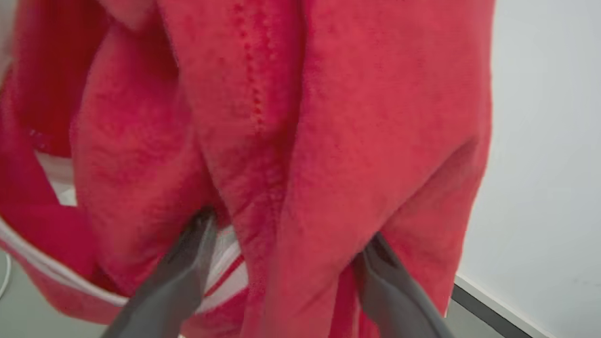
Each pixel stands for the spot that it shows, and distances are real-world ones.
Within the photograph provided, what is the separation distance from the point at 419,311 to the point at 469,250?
0.738 metres

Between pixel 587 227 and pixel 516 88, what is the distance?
0.882ft

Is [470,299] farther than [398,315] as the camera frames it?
Yes

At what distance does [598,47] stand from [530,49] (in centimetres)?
9.2

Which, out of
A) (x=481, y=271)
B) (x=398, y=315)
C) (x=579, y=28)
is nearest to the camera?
(x=398, y=315)

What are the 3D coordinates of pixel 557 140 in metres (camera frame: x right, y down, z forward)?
(0.435, -0.048, 0.570)

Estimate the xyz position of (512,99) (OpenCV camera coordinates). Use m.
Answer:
(0.373, -0.123, 0.603)

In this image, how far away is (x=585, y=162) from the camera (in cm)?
54.8

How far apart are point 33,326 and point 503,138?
2.759 feet

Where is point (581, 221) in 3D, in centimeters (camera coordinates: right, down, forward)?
(48.5, 8.9, 56.9)

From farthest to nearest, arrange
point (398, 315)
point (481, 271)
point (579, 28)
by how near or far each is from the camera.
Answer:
1. point (481, 271)
2. point (579, 28)
3. point (398, 315)

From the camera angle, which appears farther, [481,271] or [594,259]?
[481,271]

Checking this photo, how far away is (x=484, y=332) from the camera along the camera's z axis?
0.677m

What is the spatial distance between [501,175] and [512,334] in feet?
1.150

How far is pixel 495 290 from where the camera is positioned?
700mm

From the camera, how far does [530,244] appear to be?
63.5 cm

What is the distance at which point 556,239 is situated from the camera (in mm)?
602

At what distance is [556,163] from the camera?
0.578 metres

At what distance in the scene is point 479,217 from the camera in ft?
2.263

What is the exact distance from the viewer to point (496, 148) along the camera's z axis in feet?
2.099

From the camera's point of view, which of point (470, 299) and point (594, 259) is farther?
point (470, 299)

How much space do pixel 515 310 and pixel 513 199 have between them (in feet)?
0.803

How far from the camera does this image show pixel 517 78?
59.2 centimetres
